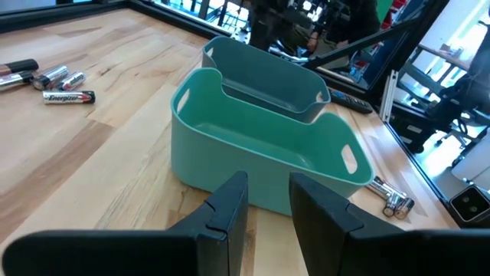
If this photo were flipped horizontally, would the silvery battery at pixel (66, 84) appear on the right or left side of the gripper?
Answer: Right
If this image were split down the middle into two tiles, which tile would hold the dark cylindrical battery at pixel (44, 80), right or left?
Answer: Left
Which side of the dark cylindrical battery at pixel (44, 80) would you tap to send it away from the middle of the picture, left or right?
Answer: Right
